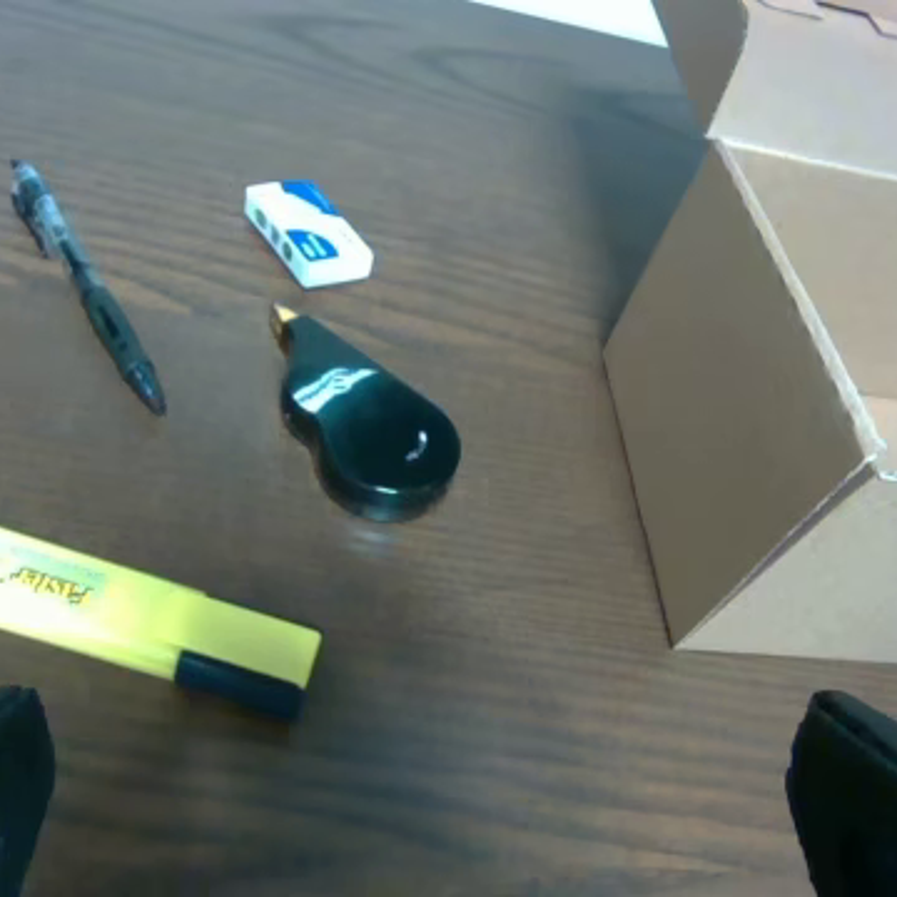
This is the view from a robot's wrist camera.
**the move, not forward, that aims the claw at the pen at x=28, y=198? Measure in m.**
0.15m to the left; 0.02m up

**How should I move, left or right, to get my gripper in line with the eraser at x=317, y=245?**
left

**If the gripper moves 0.1m in the direction it points, is it still short of the eraser at x=317, y=245, or not? Write 1 for yes and 0 for no.**
1

